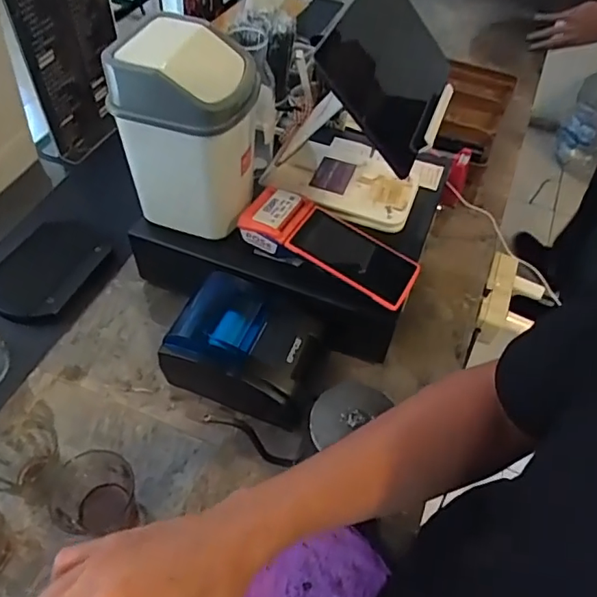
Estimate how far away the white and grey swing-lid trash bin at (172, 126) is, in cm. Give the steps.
Edges: (180, 15), (180, 232)
True span ≈ 25.8 cm
Span in the image = 232 - 15 = 217 px
Focal length ≈ 540 px
Depth = focal length · true span / span in the image = 540 · 25.8 / 217 = 64.2 cm
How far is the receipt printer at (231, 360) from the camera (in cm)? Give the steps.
Edges: (176, 317), (319, 374)
True span ≈ 18.5 cm
Span in the image = √((319 - 176)² + (374 - 317)²) = 154 px
Depth = focal length · true span / span in the image = 540 · 18.5 / 154 = 64.9 cm
